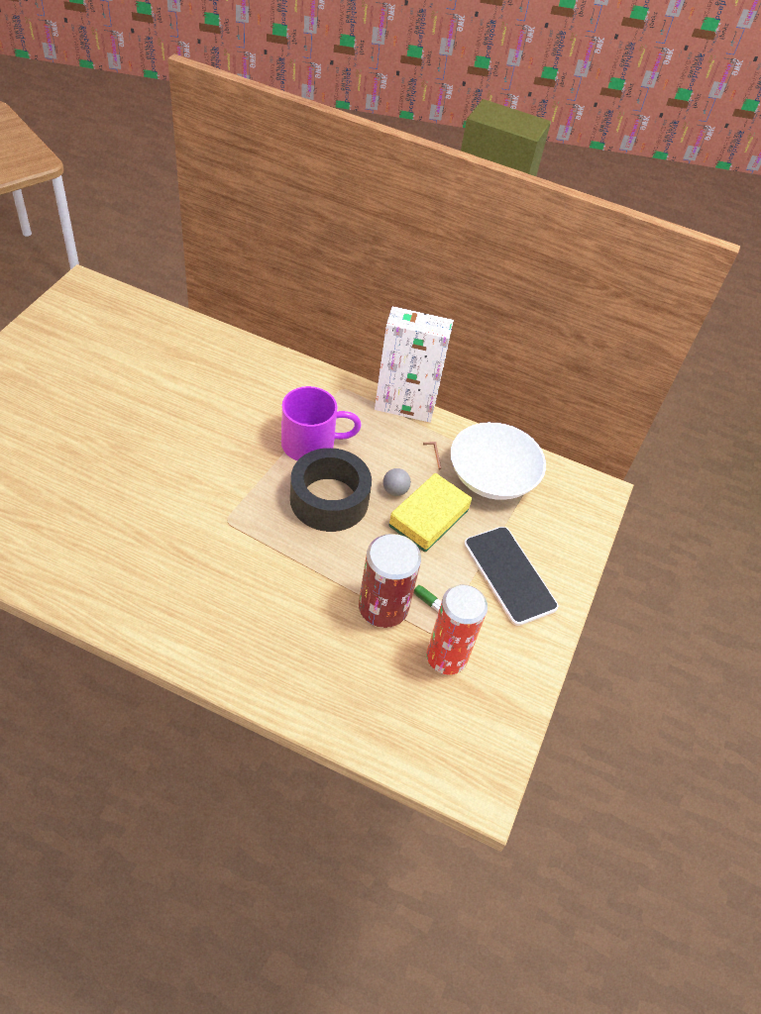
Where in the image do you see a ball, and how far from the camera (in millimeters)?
(396, 481), 1246 millimeters

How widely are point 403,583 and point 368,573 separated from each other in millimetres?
45

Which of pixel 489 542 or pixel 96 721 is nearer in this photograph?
pixel 489 542

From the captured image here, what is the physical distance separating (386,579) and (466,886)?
1.099 meters

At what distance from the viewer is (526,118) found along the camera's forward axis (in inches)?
108.30

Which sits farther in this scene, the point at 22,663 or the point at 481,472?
the point at 22,663

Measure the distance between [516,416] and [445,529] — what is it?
24.90 inches

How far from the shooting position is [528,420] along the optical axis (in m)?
1.791

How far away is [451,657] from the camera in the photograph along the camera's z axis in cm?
107.2

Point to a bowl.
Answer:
(497, 460)

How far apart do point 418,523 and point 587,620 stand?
122.5cm

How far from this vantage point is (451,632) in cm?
103.0

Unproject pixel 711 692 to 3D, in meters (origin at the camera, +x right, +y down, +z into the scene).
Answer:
(0.822, 0.461, 2.214)

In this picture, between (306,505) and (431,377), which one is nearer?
(306,505)

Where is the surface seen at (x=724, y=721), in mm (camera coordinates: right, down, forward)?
(837, 521, 2169)

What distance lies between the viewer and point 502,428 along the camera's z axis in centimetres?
132.4

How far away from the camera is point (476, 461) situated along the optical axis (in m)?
1.325

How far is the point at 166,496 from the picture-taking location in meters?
1.236

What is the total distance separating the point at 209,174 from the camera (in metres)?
1.686
